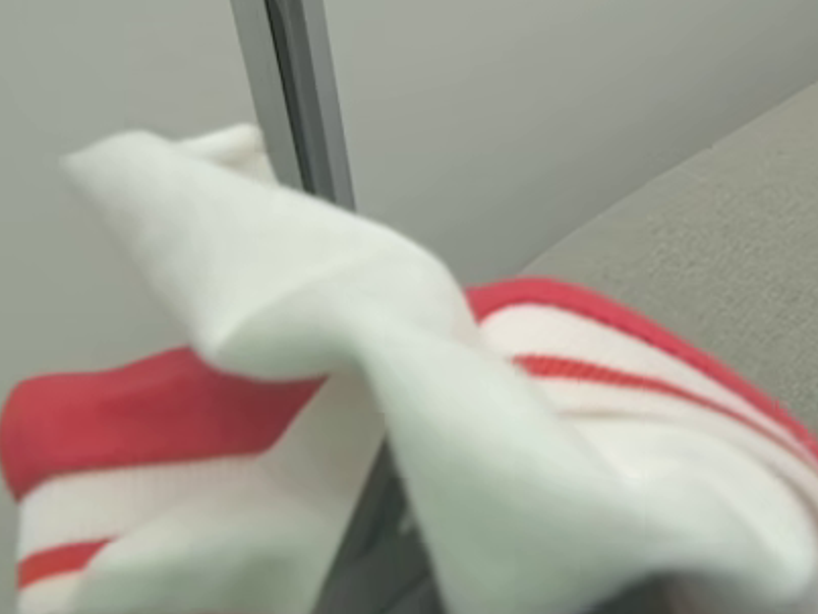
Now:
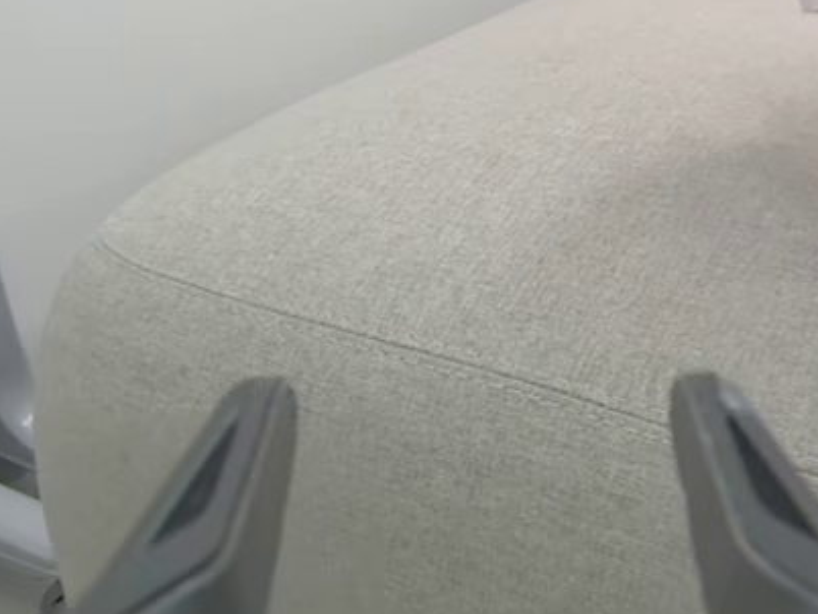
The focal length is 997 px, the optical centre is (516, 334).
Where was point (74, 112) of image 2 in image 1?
[457, 158]
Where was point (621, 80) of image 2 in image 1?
out of view
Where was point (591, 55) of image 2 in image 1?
out of view
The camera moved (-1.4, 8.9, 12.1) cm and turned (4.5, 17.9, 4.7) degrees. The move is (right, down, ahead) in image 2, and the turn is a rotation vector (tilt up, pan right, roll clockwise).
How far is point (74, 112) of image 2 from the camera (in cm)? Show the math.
In image 1: (457, 158)
Lens distortion: small
Corrected for the turn = (457, 158) rotated by (-4.5, -17.9, -4.7) degrees = (118, 248)
Parallax in y = 248 - 112 = 136 px
Pixels from centre = 248 - 334 = -86 px
Depth = (focal length · move down - pixels from centre · move ahead) / parallax = (997 · 8.9 - (-86) · 12.1) / 136 = (8873.3 - (-1040.6)) / 136 = 9913.9 / 136 = 72.9 cm
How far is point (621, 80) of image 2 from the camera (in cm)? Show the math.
In image 1: out of view, so can't triangulate
Depth ≈ 49.4 cm
